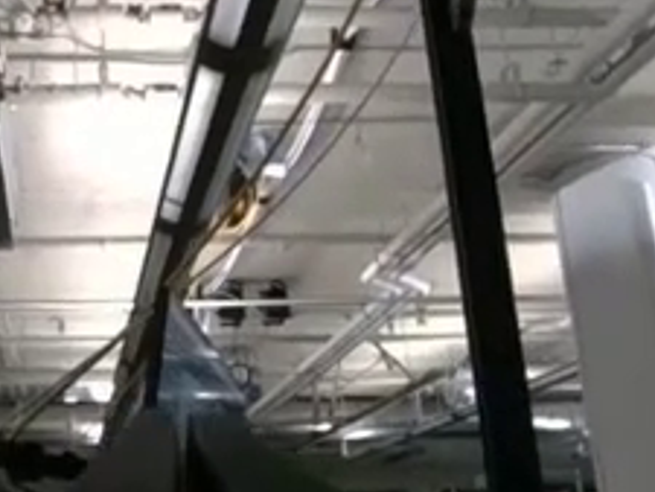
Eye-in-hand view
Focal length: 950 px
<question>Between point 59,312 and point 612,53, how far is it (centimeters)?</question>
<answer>317.9 centimeters</answer>
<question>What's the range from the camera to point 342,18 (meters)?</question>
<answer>3.108 meters</answer>
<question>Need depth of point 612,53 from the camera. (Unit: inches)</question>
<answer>130.4 inches</answer>
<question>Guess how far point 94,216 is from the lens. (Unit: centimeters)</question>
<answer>407.9 centimeters</answer>
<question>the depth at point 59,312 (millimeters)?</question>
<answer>5179 millimeters</answer>
